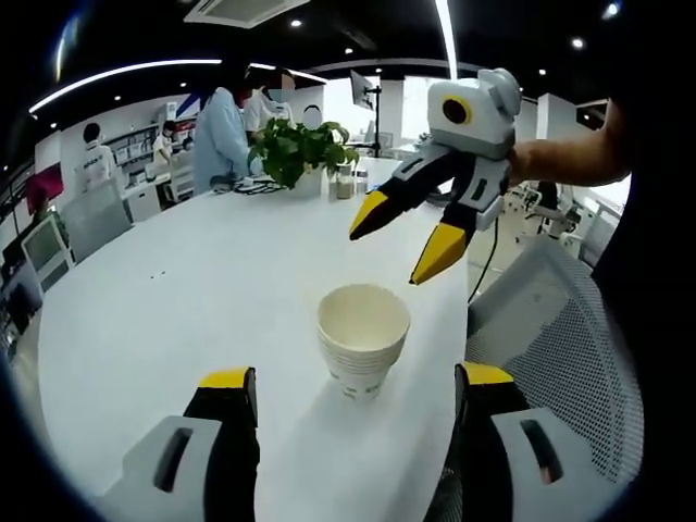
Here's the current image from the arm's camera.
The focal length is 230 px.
The width across the white paper cup located at <363, 320> works out to 61 mm.
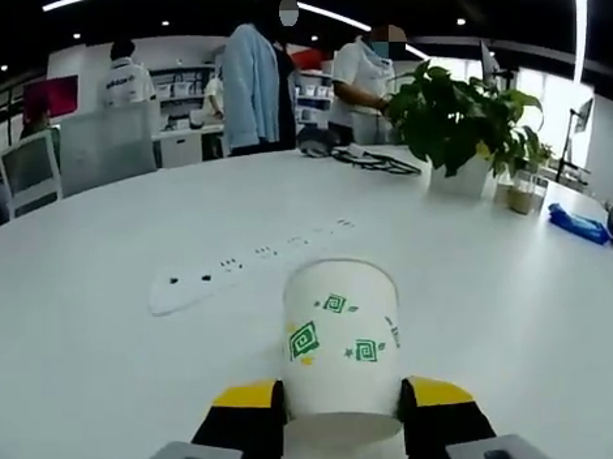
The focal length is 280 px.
The width across the paper cup located at <342, 381> works out to 49 mm.
